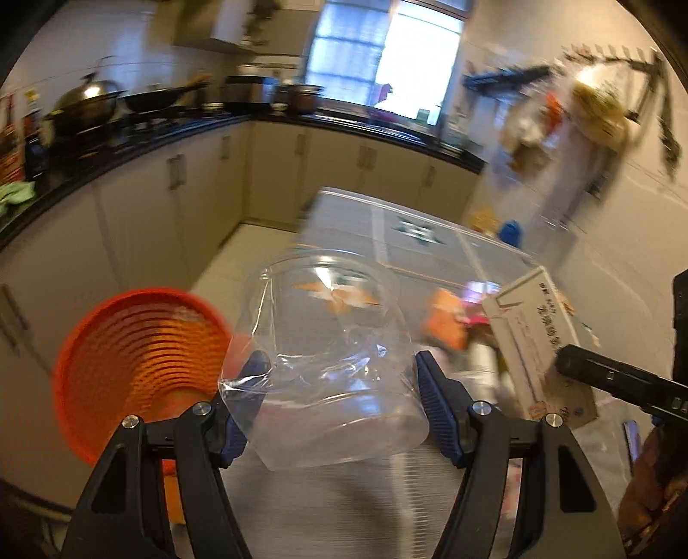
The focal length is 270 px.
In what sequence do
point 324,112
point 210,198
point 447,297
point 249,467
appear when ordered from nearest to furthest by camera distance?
point 249,467
point 447,297
point 210,198
point 324,112

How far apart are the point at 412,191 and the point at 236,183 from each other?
107.2 centimetres

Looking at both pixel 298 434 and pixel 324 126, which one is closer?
pixel 298 434

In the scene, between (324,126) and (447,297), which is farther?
(324,126)

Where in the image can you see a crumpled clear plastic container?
(330, 365)

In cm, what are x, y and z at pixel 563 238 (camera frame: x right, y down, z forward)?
(54.3, -11.8, 47.0)

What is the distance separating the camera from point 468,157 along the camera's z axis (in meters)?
1.525

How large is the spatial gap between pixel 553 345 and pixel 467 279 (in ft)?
1.086

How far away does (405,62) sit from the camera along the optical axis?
1446 millimetres

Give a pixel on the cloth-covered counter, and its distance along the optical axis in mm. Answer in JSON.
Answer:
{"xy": [430, 253], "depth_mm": 470}

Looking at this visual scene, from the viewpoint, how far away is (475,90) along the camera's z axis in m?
1.301

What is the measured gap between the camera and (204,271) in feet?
4.285

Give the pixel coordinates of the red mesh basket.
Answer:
(129, 356)

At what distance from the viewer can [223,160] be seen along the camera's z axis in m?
1.150

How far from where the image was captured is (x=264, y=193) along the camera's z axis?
1608mm

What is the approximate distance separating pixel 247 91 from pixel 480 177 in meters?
1.505

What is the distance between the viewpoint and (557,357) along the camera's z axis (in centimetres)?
11.3

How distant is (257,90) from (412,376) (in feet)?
5.519

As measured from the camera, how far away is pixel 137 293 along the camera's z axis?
238 mm

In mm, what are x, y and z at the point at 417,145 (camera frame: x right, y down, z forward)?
(442, -827, 1347)
